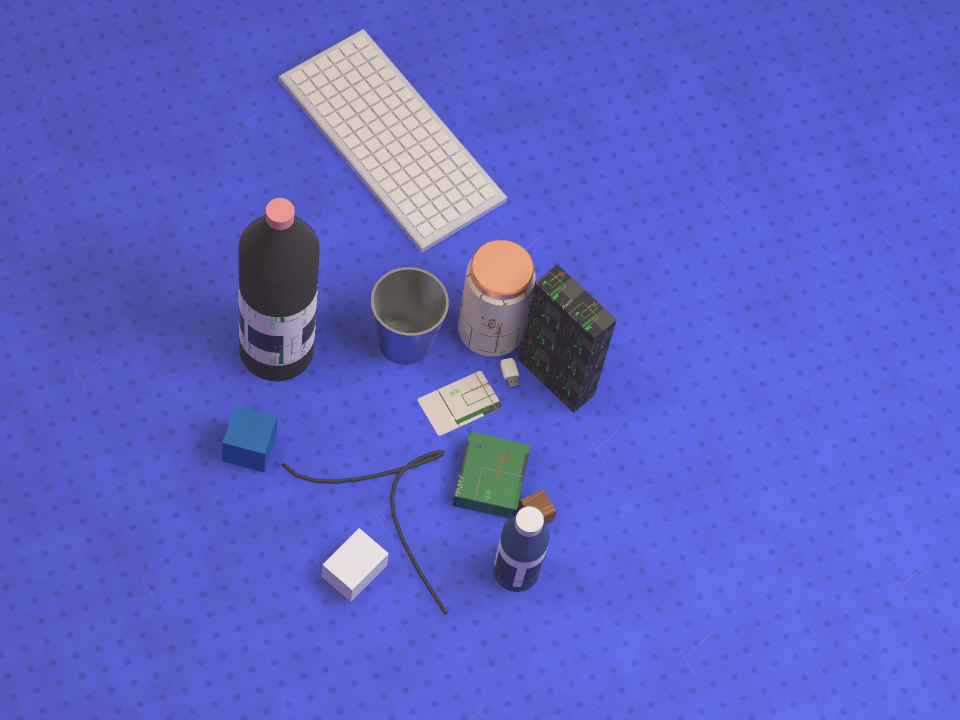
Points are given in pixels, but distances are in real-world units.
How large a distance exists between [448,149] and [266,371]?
1.255ft

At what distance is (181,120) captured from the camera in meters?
2.883

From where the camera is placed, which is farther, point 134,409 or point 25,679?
point 134,409

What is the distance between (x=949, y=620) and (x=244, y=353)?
0.863 meters

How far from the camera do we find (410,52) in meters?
2.960

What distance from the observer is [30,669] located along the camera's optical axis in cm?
253.8

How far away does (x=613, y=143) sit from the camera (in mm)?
2924

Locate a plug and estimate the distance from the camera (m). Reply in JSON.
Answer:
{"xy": [510, 372], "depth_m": 2.749}

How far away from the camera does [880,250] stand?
2.885m

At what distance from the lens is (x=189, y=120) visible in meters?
2.884

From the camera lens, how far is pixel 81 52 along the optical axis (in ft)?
9.567

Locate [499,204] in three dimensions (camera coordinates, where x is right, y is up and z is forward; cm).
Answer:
(2.4, 19.0, 286.0)

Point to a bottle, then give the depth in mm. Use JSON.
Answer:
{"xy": [278, 293], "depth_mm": 2542}

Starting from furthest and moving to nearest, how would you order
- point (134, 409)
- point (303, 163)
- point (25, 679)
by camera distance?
point (303, 163) > point (134, 409) > point (25, 679)

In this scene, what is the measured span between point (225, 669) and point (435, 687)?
23.1 centimetres

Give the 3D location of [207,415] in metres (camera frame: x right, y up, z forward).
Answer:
(-0.314, -0.064, 2.699)

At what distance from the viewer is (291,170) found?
2.863 metres

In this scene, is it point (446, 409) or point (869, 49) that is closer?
point (446, 409)

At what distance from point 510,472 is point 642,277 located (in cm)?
32.7
